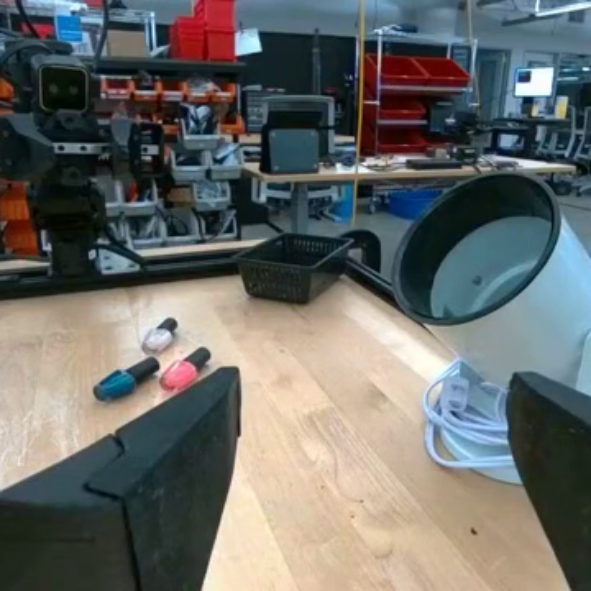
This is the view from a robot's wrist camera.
Looking at the image, how far left or right of the fingertips is the dark cap near (201, 355), in centimetres? Number only. Use signs: + is left.
12.0
How far forward must the end effector still travel before its fingertips draw level with the dark cap near (201, 355), in centimetres? Number only.
35.0
